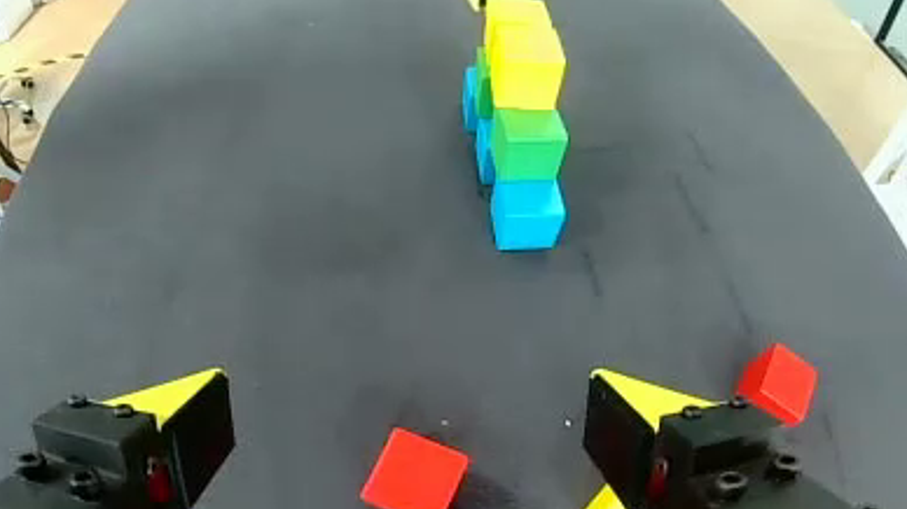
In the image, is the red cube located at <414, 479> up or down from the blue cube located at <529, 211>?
down
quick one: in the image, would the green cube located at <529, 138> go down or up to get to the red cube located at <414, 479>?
down
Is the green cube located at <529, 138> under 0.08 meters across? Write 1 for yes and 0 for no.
1
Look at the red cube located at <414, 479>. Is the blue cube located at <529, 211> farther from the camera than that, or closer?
farther
